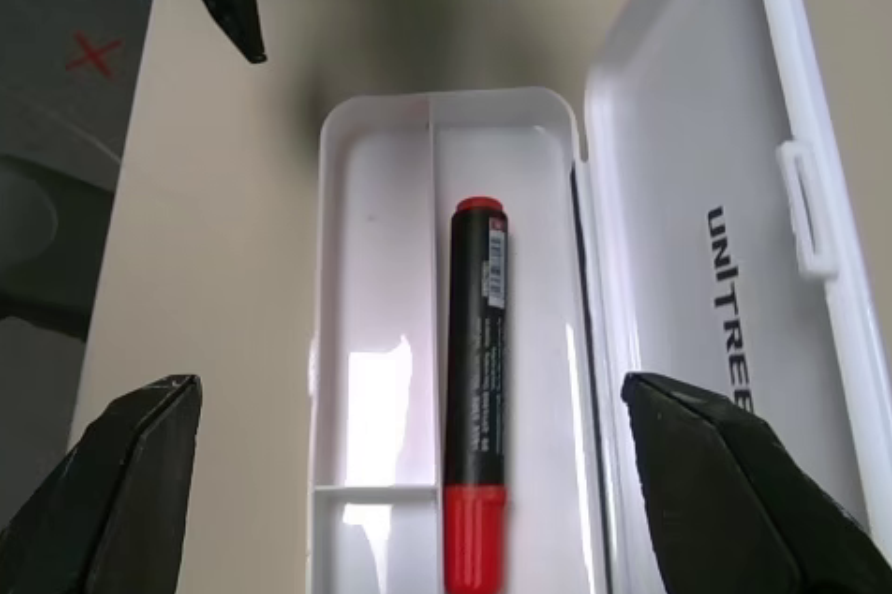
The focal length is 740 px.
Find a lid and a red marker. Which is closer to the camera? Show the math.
Lid: pixel (709, 177), depth: about 18.4 cm
Red marker: pixel (475, 435), depth: about 21.7 cm
Compare the depths: 18.4 < 21.7
Closer: lid
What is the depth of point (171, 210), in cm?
26.4
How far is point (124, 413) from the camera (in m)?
0.103
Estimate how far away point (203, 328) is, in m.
0.249
